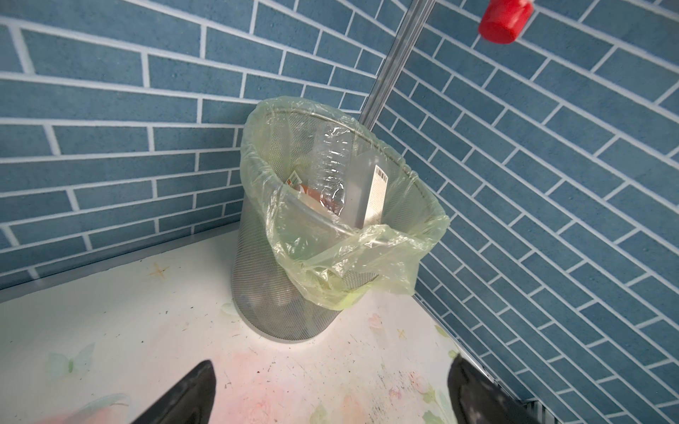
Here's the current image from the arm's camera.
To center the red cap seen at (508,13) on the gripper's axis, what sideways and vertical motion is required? right by 12.9 cm and up by 14.1 cm
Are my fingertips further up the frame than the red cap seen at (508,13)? no
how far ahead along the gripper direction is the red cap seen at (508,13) roughly 15.4 cm
